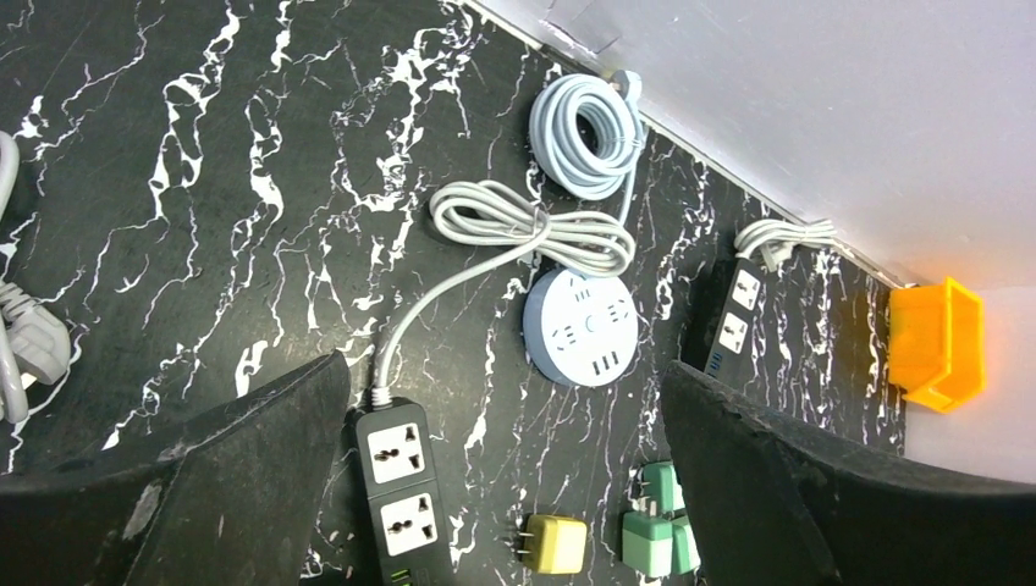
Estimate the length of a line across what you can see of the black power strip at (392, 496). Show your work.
True span ≈ 5.0 cm
Endpoints: (366, 501), (437, 488)
Apparent span = sqrt((437 - 366)^2 + (501 - 488)^2) = 72 px
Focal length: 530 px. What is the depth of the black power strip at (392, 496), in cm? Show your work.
Depth = focal length * true span / apparent span = 530 * 5.0 / 72 = 36.8 cm
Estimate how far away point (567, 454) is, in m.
0.47
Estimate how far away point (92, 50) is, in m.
0.32
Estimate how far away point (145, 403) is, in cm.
31.5
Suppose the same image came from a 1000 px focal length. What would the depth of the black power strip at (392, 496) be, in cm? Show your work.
Depth = focal length * true span / apparent span = 1000 * 5.0 / 72 = 69.4 cm
